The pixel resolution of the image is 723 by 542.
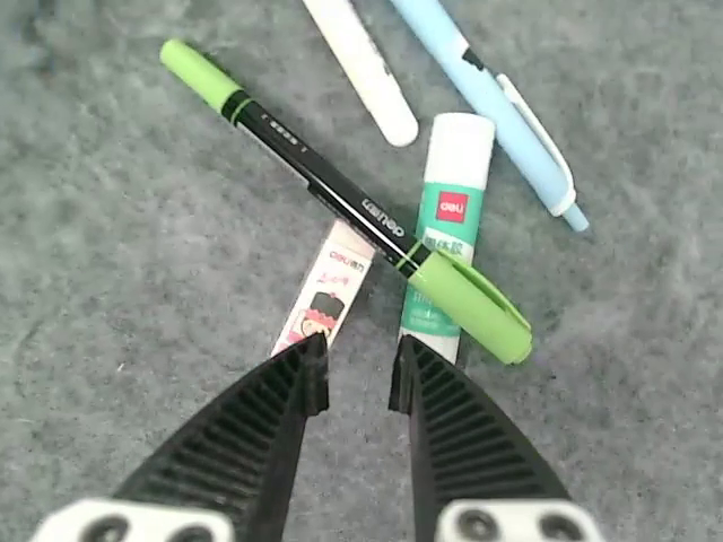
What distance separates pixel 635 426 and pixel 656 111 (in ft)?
0.376

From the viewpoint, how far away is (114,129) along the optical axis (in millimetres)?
156

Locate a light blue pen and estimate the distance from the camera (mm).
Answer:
[487,103], 165 mm

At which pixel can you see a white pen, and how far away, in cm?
(362,67), 15.8 cm

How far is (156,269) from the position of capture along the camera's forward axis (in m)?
0.162

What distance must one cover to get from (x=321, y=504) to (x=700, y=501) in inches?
5.83

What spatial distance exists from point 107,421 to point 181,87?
0.358ft

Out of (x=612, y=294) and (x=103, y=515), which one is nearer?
(x=103, y=515)

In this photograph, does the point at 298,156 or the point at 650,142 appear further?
the point at 650,142

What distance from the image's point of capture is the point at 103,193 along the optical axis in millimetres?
158

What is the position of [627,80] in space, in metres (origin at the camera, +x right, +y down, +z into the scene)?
(0.089, -0.066, 0.178)

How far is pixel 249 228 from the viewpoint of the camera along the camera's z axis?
16.5 cm

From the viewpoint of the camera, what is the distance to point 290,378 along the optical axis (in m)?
0.114

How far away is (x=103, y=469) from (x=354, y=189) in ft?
0.402

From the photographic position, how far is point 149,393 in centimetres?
16.6

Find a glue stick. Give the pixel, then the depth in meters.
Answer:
(446, 213), 0.158 meters

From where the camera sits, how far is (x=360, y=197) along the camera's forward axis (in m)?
0.151

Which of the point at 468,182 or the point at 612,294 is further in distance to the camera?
the point at 612,294

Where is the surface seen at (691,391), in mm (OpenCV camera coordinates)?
(120, 45, 192)

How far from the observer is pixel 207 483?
0.270 ft

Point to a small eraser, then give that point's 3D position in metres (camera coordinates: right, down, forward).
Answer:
(328, 297), at (-0.014, 0.008, 0.156)
